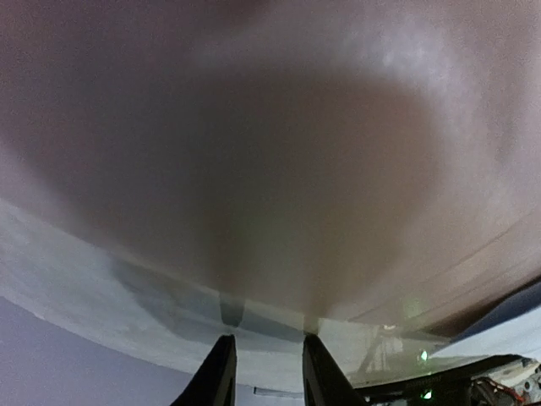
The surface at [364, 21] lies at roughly 2.1 cm from the camera.
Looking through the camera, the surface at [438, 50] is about 2.2 cm away.
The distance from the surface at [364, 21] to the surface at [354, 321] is 7.6 cm.
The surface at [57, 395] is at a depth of 16.3 cm.
